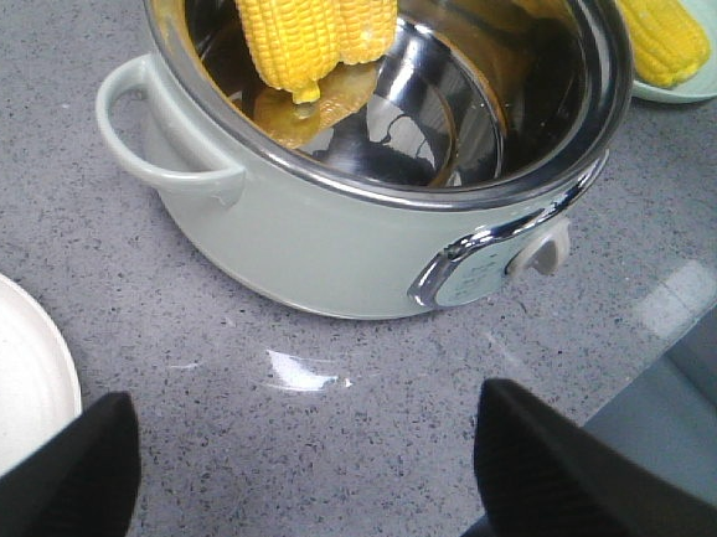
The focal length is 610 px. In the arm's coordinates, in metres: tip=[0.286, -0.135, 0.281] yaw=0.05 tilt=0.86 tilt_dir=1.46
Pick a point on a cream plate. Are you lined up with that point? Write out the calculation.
Cream plate: at (1, 390)
Where the gripper would land if lowered vertically: (221, 519)
Offset right in the image: about -0.111 m
Offset up in the image: about 0.057 m
Image right, in the arm's axes = (cos(yaw), sin(yaw)) = (cos(0.05), sin(0.05)) = (0.999, 0.050)
Image up, in the arm's axes = (-sin(yaw), cos(yaw)) = (-0.050, 0.999)
Move = offset right * image right + offset up * image up = -0.111 * (0.999, 0.050) + 0.057 * (-0.050, 0.999) = (-0.114, 0.051) m
Target = tip + move = (0.286, -0.135) + (-0.114, 0.051) = (0.172, -0.084) m
Distance to move = sqrt((-0.114)^2 + 0.051^2) = 0.125 m
Lined up (within 0.02 m)? 0.125 >= 0.02, so no
